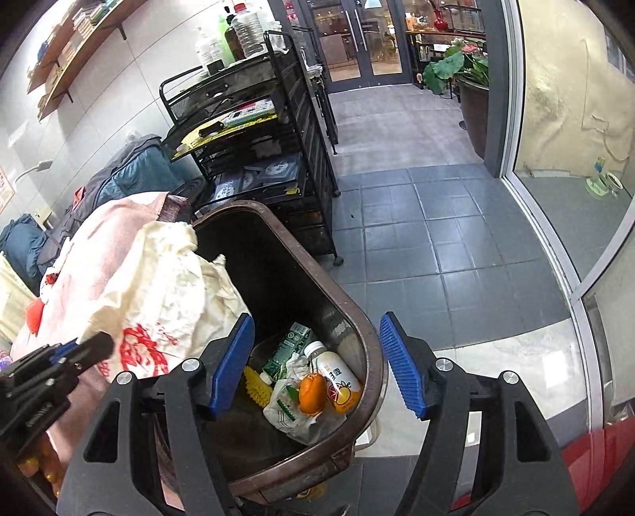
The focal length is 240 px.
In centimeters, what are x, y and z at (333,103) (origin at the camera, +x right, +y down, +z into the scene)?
(21.3, -217.2, 295.6)

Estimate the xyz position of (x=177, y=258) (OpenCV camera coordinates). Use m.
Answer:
(-0.100, 0.001, 0.154)

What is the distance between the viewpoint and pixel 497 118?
2.753ft

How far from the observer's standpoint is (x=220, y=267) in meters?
0.170

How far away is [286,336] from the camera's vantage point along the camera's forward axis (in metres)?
0.440

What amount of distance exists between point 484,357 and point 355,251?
2.226ft

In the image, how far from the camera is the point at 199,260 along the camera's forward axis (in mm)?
158

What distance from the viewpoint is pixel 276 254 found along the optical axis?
306 millimetres

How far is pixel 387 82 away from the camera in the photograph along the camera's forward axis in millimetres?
3136

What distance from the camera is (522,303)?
663 mm

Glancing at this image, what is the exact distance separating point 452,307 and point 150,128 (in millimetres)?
1700

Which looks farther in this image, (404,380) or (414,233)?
(414,233)

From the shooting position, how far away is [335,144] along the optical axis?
2.034 meters

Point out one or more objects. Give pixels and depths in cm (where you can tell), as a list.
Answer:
- glass wall (576,119)
- green carton (288,347): 42.4 cm
- white plastic bag (294,417): 33.1 cm
- juice bottle (337,377): 36.3 cm

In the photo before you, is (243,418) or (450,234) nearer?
(243,418)

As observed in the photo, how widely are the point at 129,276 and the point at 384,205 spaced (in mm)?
1184

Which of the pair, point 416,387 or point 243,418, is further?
point 243,418

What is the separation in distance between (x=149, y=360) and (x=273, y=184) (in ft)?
1.963
